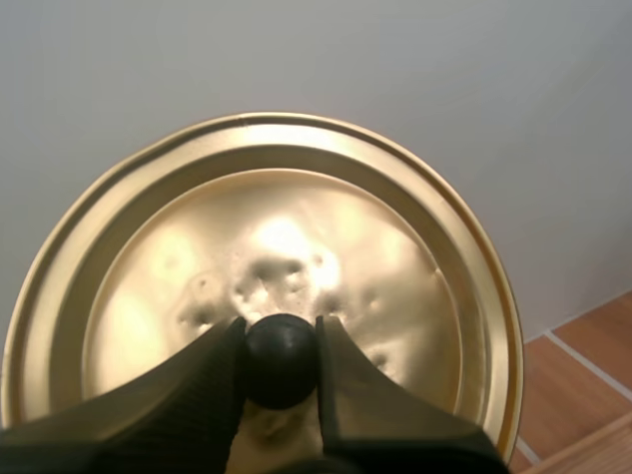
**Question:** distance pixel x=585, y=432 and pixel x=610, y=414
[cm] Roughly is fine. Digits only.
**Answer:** 5

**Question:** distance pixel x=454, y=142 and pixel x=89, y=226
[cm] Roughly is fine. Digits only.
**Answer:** 32

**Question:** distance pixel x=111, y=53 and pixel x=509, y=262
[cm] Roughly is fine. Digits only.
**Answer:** 46

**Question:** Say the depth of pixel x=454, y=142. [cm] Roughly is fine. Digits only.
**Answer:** 37

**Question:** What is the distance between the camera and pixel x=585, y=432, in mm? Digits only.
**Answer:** 481

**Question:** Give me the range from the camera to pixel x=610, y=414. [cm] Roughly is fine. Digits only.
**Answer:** 49

